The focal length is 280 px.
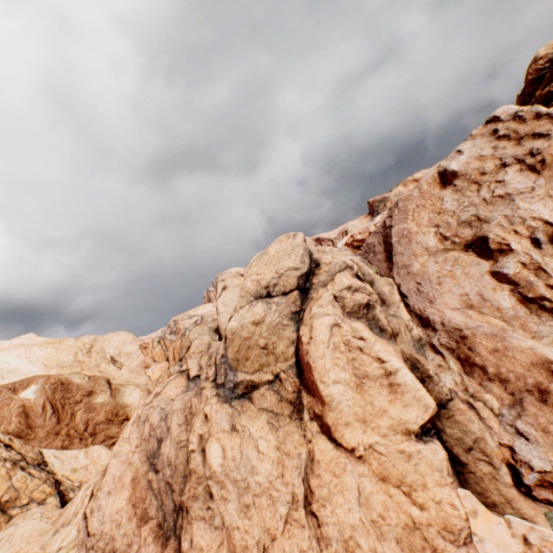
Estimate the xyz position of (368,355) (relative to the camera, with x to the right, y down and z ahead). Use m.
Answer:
(1.73, 1.50, 5.24)

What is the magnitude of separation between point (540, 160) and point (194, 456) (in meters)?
10.3

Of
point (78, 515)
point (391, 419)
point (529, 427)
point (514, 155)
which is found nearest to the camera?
point (391, 419)

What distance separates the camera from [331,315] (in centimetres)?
618

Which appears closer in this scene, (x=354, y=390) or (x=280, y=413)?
(x=354, y=390)

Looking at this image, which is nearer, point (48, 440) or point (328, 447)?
point (328, 447)

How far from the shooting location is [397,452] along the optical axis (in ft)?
14.7

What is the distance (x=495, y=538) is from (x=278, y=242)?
7727mm

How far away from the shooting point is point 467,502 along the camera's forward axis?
203 inches

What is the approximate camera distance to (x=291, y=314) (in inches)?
287

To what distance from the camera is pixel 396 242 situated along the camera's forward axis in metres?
8.34

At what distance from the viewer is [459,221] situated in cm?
736

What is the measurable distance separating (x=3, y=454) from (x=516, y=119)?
35304 mm

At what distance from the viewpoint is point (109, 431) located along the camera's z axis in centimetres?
2933

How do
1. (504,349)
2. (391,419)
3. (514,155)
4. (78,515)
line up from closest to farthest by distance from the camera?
(391,419) → (504,349) → (514,155) → (78,515)

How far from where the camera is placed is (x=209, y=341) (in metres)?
9.56

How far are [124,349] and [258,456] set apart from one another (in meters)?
82.5

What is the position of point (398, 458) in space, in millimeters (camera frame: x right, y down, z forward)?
(1938, 2900, 4433)

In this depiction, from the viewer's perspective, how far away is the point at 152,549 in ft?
20.2

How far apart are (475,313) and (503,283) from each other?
0.87 meters

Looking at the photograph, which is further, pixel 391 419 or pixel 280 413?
pixel 280 413

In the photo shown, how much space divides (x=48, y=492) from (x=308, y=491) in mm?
27337

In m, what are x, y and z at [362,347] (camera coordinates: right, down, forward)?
(1.67, 1.39, 5.39)
